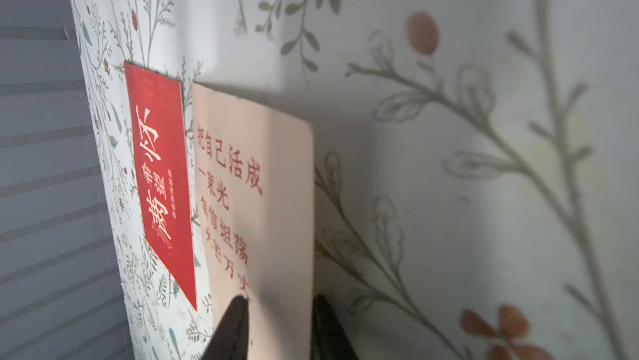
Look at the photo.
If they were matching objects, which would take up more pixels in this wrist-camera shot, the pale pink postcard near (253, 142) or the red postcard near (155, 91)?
the pale pink postcard

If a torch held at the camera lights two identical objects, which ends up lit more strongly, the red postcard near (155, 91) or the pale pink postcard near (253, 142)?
the pale pink postcard

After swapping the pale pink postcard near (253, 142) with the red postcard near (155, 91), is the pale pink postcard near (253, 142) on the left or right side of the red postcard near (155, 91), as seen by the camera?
left

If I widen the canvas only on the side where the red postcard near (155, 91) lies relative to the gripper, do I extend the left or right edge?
left

